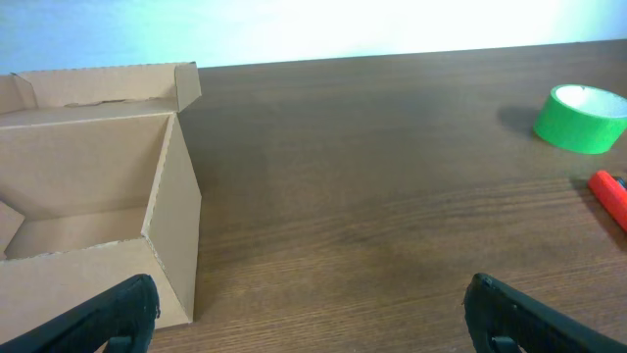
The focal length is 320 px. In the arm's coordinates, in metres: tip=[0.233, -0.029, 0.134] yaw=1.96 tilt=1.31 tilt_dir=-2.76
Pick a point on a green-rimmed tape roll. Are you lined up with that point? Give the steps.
Green-rimmed tape roll: at (582, 119)
Spot straight below the gripper: below the picture
Error right in the picture ~ 0.318 m
Error up in the picture ~ 0.276 m
Picture right, in the arm's axes = (cos(yaw), sin(yaw)) = (cos(1.96), sin(1.96)) = (-0.379, 0.925)
Picture up, in the arm's axes = (-sin(yaw), cos(yaw)) = (-0.925, -0.379)
Move = error right * picture right + error up * picture up = 0.318 * (-0.379, 0.925) + 0.276 * (-0.925, -0.379) = (-0.376, 0.190) m
Target = tip + move = (0.233, -0.029) + (-0.376, 0.190) = (-0.143, 0.161) m
Distance to move = sqrt((-0.376)**2 + 0.190**2) = 0.421 m
Lined up (within 0.02 m)? 0.421 >= 0.02, so no
